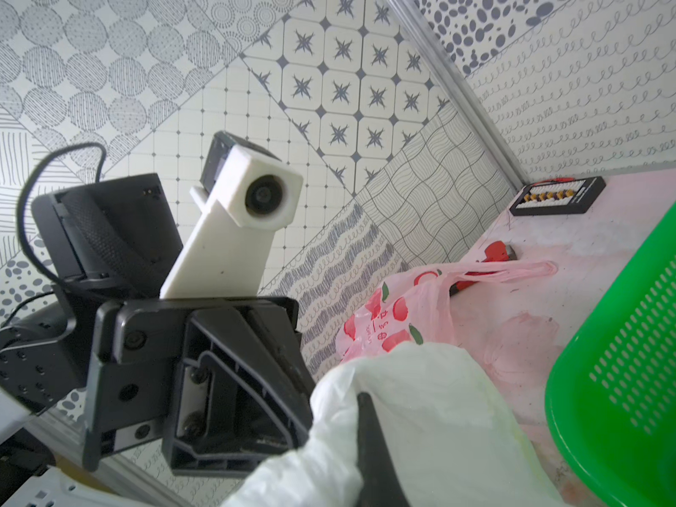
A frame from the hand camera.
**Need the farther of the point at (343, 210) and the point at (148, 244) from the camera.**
The point at (343, 210).

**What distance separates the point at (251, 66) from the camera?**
21.5 inches.

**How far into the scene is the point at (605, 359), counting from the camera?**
8.7 inches.

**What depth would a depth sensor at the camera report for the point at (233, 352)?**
4.6 inches.

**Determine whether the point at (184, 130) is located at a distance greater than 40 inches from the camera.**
No.

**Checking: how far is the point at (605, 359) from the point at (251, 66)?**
25.7 inches.

